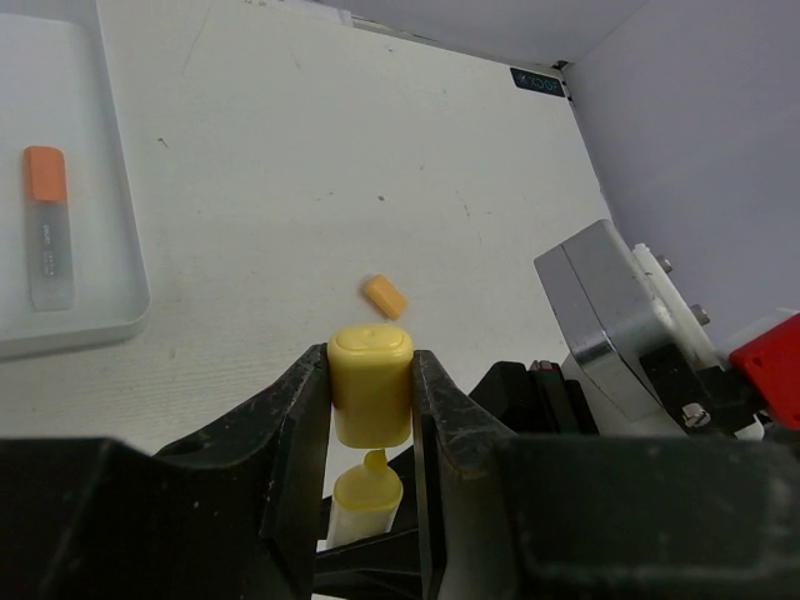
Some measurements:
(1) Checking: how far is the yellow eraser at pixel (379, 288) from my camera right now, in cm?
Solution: About 44.6 centimetres.
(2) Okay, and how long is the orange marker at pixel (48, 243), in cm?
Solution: 11.5 centimetres end to end.
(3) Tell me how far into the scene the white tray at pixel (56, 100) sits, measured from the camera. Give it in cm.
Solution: 36.8 centimetres from the camera.
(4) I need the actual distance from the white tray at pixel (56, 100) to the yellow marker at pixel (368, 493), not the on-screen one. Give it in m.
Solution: It comes to 0.387 metres.
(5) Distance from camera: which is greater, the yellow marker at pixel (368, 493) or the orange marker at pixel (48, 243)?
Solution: Probably the orange marker.
